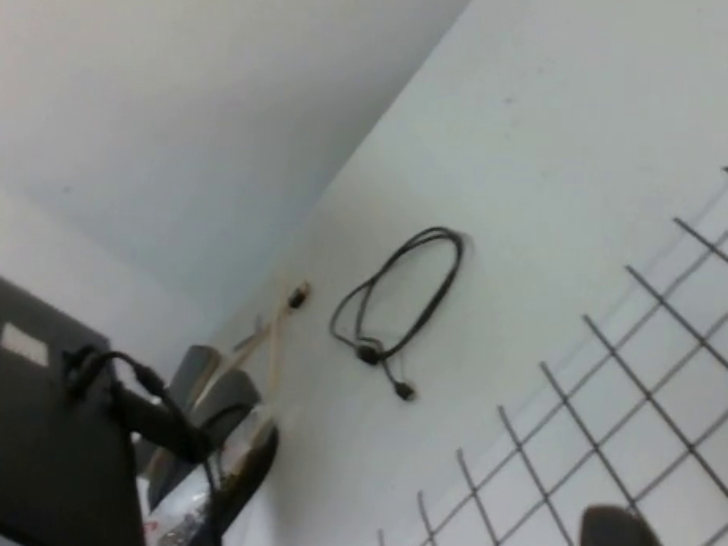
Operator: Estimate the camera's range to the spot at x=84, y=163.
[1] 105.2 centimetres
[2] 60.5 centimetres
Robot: 1
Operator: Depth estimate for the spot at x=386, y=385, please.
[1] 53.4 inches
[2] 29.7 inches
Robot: 2
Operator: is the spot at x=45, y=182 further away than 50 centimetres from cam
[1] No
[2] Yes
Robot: 2
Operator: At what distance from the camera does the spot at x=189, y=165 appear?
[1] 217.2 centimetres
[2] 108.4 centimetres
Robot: 2
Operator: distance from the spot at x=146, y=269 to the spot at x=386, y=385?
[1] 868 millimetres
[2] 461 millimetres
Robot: 2
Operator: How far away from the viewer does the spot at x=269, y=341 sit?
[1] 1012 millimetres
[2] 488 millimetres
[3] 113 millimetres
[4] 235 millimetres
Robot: 1
